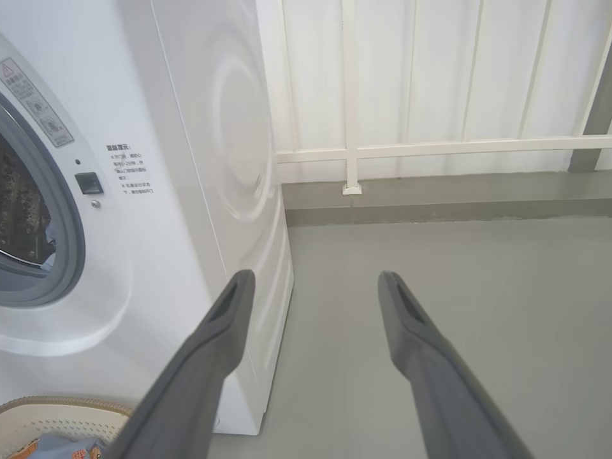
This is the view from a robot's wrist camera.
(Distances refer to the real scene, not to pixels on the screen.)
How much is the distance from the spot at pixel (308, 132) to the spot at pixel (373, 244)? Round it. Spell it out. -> Fifty centimetres
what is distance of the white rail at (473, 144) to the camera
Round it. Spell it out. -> One hundred thirteen centimetres
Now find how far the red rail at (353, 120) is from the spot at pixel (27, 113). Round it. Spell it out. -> Not in the image
